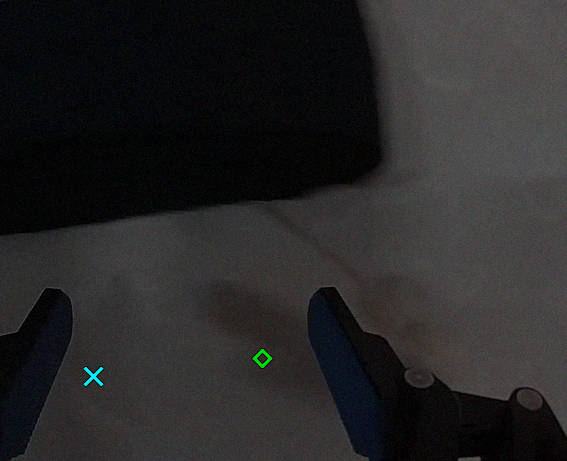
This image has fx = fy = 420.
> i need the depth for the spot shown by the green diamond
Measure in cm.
15.8 centimeters
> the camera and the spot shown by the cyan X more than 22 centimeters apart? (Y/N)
N
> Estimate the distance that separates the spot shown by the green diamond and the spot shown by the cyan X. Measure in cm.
7.3 centimeters
